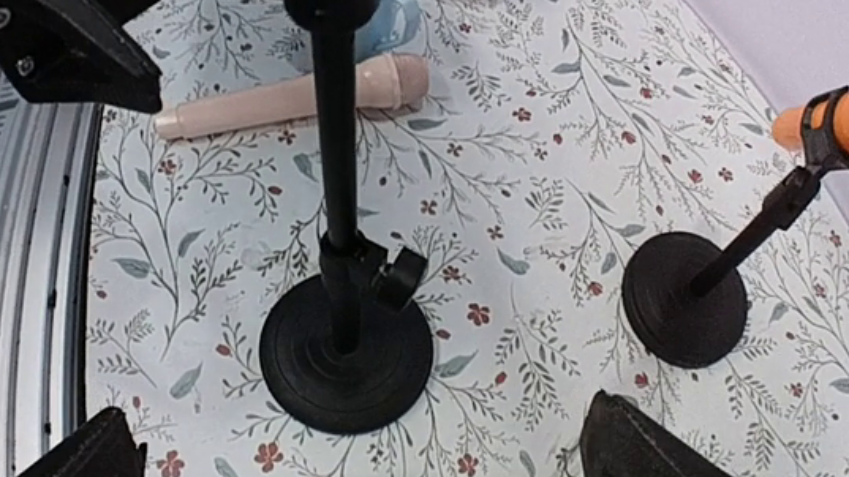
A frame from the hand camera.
Using clock directions with 12 straight ahead, is the orange microphone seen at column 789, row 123 nearer 9 o'clock or 3 o'clock for someone in front of the camera facing it? -> 9 o'clock
As seen from the camera, a string stretched from the orange microphone to the gripper would run in which direction, left or right? -> left
